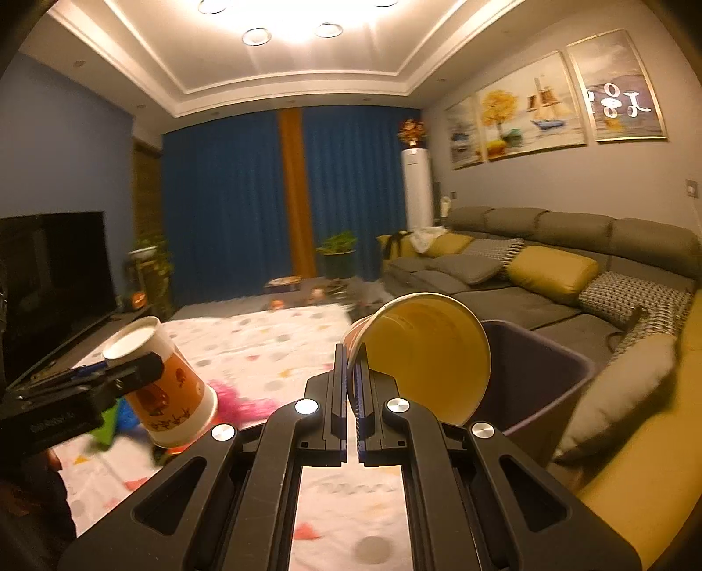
From the look of it, the potted plant at 338,254 is five feet from the camera.
From the lens, the bin at 544,377 is about one foot away.
The range from the camera to point 443,107 is nine feet.
A string stretched from the bin at 544,377 to the potted plant at 338,254 would measure four feet.
The distance of point 240,208 from point 293,359 is about ten feet.
The range from the camera to point 302,265 is eleven feet.
The range from the camera to point 275,231 is ten feet.
